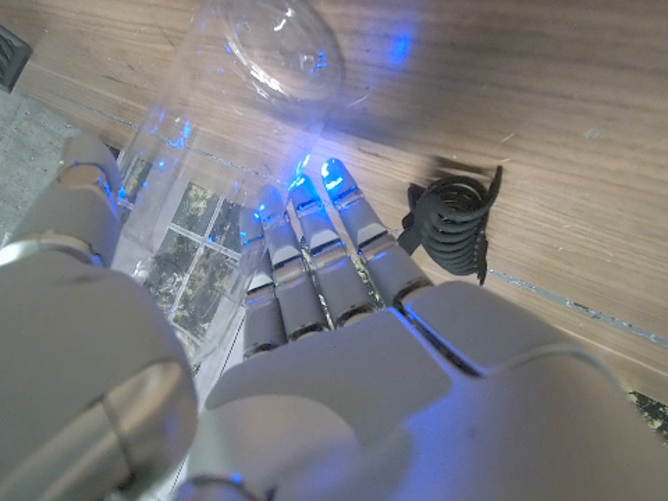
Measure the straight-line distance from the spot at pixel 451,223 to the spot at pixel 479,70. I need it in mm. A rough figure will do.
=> 69 mm
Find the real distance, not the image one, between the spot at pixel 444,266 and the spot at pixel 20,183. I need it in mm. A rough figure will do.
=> 966 mm
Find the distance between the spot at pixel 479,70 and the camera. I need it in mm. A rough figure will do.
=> 116 mm
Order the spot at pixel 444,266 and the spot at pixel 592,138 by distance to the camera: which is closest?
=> the spot at pixel 592,138
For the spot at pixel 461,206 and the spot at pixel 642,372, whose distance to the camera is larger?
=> the spot at pixel 642,372
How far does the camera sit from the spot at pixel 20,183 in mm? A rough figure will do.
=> 677 mm
